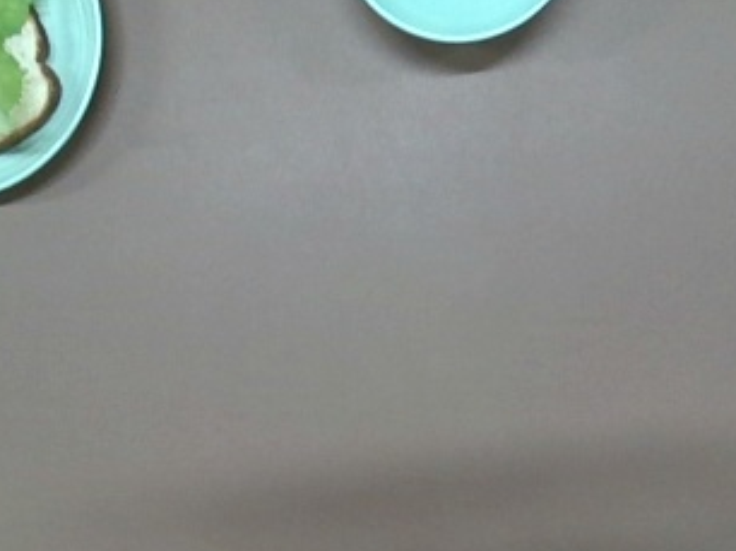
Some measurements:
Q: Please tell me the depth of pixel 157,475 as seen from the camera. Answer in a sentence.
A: Looking through the camera, pixel 157,475 is about 23 inches away.
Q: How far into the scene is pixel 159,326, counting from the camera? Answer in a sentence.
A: The range from the camera to pixel 159,326 is 23 inches.
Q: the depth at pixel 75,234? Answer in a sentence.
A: Pixel 75,234 has a depth from the camera of 23 inches.
